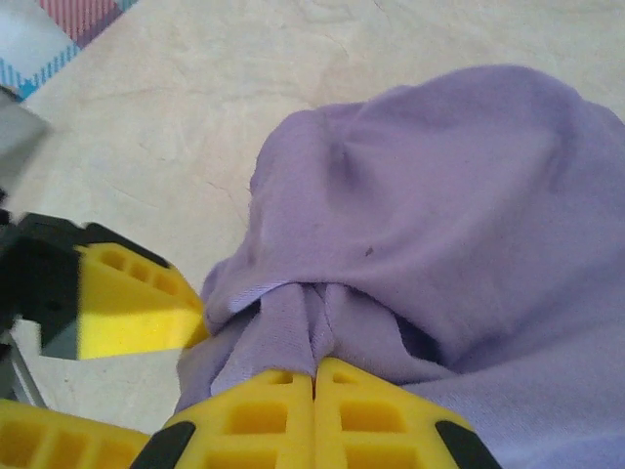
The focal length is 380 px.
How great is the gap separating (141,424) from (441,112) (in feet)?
1.024

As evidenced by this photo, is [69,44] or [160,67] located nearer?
[160,67]

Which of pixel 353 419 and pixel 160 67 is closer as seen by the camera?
pixel 353 419

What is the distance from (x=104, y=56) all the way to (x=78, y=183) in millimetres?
204

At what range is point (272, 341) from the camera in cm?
8.8

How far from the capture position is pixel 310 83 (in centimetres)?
38.5

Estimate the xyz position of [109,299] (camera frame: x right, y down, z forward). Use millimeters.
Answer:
(-82, 26, 158)

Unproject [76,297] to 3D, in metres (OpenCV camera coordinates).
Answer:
(-0.095, 0.025, 0.156)

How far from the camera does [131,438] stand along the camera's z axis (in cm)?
11.0

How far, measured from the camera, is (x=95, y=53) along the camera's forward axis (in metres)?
0.516

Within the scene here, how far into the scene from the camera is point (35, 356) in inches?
13.23

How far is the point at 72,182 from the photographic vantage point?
0.419 m

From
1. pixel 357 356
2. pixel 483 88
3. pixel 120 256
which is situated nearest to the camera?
pixel 357 356

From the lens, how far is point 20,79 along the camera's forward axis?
0.549 metres

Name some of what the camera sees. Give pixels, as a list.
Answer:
- shirt (439, 205)

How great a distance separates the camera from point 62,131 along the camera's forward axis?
1.517ft

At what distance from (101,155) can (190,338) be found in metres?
0.337

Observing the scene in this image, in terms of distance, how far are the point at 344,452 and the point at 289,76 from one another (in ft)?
1.293
